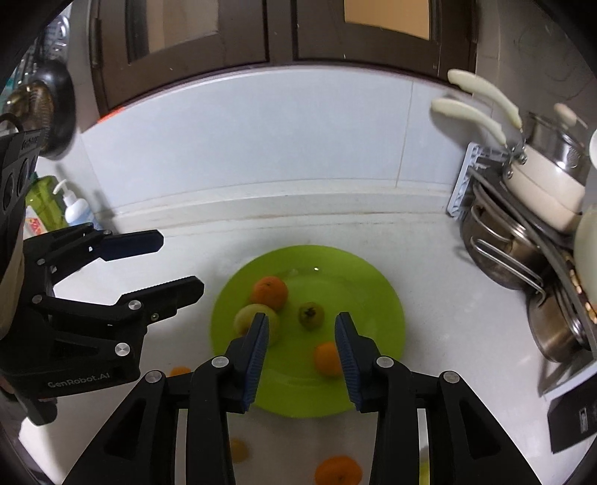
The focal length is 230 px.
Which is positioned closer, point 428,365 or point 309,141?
point 428,365

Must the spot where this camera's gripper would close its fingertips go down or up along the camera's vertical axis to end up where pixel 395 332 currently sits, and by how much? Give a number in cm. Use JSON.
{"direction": "down", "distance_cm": 4.6}

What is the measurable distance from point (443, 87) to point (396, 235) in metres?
0.28

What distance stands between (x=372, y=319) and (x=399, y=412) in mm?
207

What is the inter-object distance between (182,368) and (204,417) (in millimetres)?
200

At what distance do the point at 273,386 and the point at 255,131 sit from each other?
333 mm

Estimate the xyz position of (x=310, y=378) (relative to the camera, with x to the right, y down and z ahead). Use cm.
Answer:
(0.8, 12.2, 20.9)

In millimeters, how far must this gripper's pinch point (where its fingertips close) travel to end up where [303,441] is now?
145

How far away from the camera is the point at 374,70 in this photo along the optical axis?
0.816ft

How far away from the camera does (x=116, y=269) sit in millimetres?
326

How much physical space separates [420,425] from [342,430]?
0.274 feet

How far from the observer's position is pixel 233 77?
23.7cm

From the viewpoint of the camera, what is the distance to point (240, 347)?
3.42 inches

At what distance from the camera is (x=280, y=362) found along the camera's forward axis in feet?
0.73

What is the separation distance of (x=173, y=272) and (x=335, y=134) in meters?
0.33

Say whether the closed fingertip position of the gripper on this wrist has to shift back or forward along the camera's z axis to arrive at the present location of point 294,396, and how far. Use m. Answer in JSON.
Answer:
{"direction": "forward", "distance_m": 0.061}

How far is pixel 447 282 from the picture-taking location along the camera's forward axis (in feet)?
0.95

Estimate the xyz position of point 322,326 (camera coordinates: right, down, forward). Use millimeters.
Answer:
(24, 79, 252)

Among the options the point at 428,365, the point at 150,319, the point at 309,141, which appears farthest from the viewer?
the point at 309,141

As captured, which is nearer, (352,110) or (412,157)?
(352,110)

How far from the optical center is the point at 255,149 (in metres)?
0.33

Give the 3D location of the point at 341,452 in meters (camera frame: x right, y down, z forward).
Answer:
(0.038, 0.186, 0.157)

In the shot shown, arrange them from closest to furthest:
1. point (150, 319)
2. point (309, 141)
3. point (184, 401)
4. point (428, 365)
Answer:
point (184, 401) < point (150, 319) < point (428, 365) < point (309, 141)

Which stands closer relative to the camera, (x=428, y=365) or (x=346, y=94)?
(x=428, y=365)

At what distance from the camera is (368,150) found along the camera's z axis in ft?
1.09

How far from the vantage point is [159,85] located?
10.33 inches

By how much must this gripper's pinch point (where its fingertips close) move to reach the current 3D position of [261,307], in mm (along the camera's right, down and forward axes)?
(-41, 14, 94)
